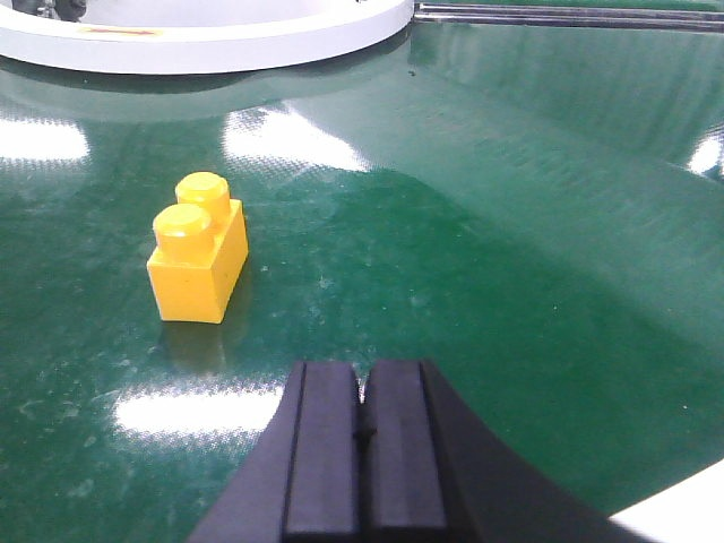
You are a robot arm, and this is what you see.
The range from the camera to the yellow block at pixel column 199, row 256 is 26.7 centimeters.
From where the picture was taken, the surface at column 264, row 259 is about 33.1 centimeters away.
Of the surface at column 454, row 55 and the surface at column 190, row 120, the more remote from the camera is the surface at column 454, row 55.
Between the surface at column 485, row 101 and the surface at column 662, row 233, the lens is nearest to the surface at column 662, row 233.
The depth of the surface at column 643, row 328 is 29.7 centimeters.
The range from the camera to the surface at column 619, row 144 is 46.3 centimeters.
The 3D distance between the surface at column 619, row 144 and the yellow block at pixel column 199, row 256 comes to 36.1 centimeters.
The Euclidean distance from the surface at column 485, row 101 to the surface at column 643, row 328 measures 29.5 centimeters.
